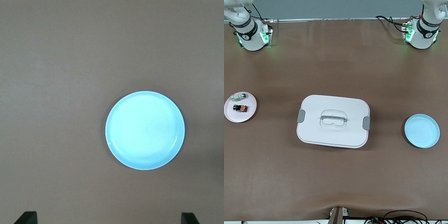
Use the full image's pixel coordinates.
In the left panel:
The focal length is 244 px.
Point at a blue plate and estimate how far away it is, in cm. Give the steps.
Pixel: (144, 130)
Endpoints: (104, 130), (184, 130)
Apparent size = 184 − 104 = 80 px
True size ≈ 18.7 cm
Distance = focal length × true size / apparent size = 244 × 18.7 / 80 = 57.0 cm
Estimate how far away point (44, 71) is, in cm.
56.9
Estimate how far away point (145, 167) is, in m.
0.58
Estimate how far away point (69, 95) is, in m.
0.58
